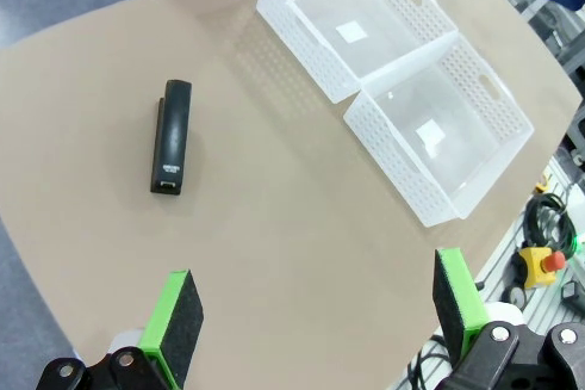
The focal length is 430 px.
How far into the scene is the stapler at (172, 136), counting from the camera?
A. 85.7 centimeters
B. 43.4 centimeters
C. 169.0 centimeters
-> B
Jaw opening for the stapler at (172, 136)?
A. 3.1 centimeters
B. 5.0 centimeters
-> A
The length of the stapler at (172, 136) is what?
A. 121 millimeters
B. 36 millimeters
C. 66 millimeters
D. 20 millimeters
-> A
